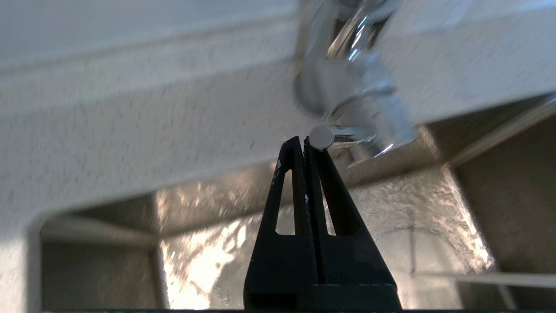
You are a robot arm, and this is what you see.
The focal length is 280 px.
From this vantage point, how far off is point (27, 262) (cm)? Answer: 22.4
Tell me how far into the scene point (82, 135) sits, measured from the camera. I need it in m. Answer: 0.254
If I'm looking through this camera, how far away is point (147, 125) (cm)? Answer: 25.9
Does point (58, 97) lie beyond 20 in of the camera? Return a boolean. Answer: false
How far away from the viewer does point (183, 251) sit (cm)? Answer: 44.0
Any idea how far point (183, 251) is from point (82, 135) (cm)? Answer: 24.9
